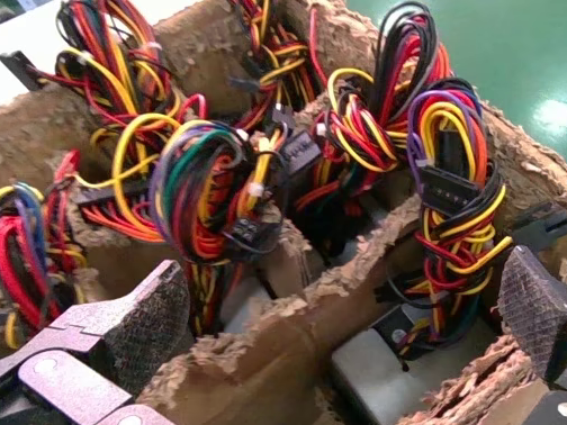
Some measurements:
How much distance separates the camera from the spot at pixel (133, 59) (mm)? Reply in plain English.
The spot at pixel (133, 59) sits 270 mm from the camera.
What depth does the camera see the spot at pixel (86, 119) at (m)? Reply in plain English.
Relative to the camera, the spot at pixel (86, 119) sits at a depth of 0.29 m.
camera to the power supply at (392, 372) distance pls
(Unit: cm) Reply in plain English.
Relative to the camera, the power supply at (392, 372) sits at a depth of 26 cm.
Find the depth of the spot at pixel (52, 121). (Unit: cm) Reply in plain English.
The estimated depth of the spot at pixel (52, 121) from the camera is 29 cm.
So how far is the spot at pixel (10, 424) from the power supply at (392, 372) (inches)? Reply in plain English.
distance from the spot at pixel (10, 424) to the power supply at (392, 372) is roughly 8 in
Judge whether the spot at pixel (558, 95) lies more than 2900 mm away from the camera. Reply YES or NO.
NO
